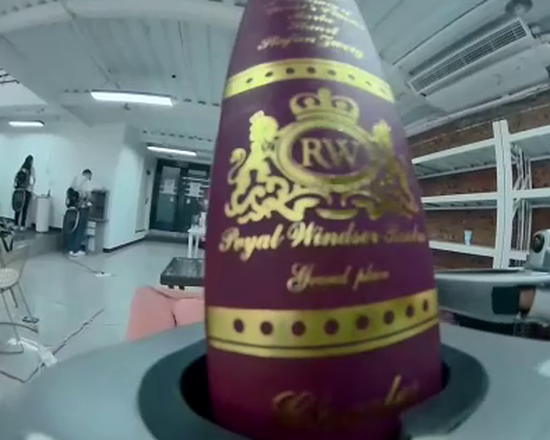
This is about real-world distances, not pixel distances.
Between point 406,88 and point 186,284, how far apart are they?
2.782m

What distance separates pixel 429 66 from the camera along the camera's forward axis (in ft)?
4.744

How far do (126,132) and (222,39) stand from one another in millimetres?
3367

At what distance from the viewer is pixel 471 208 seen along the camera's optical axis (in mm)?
1597

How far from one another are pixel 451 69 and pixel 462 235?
1.680 meters

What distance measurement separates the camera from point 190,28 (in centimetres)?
162.5

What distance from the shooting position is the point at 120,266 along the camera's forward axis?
3.300 m

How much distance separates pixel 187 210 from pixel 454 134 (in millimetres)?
5597

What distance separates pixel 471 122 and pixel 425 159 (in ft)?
2.891

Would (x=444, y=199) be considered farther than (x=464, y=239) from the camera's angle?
No

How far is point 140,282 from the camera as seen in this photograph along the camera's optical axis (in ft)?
9.408

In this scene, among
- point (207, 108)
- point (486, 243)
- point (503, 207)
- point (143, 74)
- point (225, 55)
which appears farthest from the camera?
point (207, 108)

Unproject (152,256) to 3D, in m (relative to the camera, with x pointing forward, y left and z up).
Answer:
(4.086, 2.473, -0.738)

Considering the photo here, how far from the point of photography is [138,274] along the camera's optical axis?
10.290 feet

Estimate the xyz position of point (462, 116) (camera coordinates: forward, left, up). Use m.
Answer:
(1.666, -2.109, 1.191)

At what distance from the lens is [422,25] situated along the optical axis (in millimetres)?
1096

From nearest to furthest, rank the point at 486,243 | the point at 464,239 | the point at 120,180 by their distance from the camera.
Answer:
the point at 486,243, the point at 464,239, the point at 120,180

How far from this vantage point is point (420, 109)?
2229 millimetres

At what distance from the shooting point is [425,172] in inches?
81.32

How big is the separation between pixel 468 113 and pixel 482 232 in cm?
133.8

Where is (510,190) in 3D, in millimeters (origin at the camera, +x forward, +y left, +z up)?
(885, -1564, 180)

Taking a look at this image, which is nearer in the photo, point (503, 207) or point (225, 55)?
point (503, 207)

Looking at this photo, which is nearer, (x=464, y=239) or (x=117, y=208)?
(x=464, y=239)
